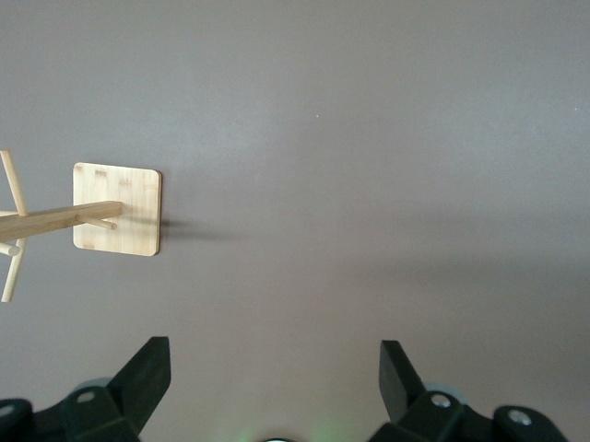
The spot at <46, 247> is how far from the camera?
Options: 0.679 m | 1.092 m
0.679 m
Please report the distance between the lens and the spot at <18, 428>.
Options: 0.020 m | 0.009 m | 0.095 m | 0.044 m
0.095 m
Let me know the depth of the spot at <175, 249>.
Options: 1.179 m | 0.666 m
0.666 m
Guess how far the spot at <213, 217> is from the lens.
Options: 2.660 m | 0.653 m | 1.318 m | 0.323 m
0.653 m
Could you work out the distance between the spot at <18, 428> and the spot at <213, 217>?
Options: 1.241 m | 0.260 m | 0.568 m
0.568 m
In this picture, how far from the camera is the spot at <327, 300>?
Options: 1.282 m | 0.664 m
0.664 m
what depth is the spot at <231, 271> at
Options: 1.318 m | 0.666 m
0.666 m
